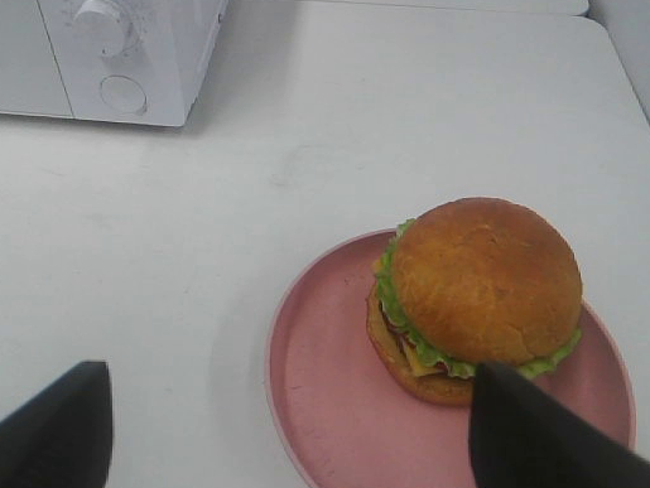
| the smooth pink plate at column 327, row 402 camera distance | 14.8in. |
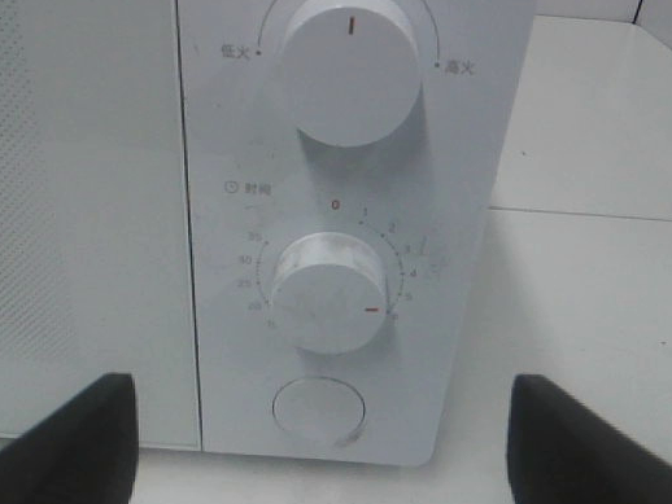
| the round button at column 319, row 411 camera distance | 9.9in. |
